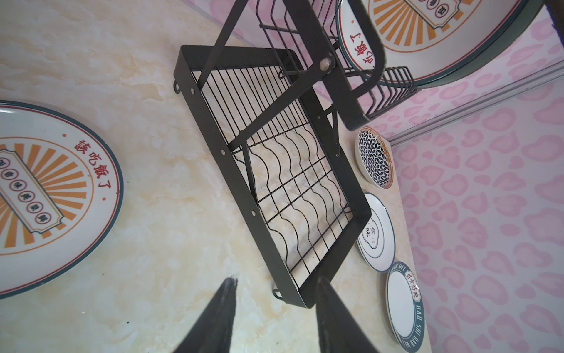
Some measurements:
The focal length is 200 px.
Query: With 9.1 inches more along my pointing direction, would I still be short of the plate at (61, 180)? Answer yes or no.
Result: No.
Query: what sideways move puts the gripper in line with the plate at (61, 180)?
Result: Left 9.4 inches.
Query: Sideways distance, fingertips to the dish rack at (294, 133)?
Result: Right 1.9 inches.
Query: Estimate how much forward motion is left before the fingertips come level with the dish rack at (294, 133).
Result: 16.0 inches.
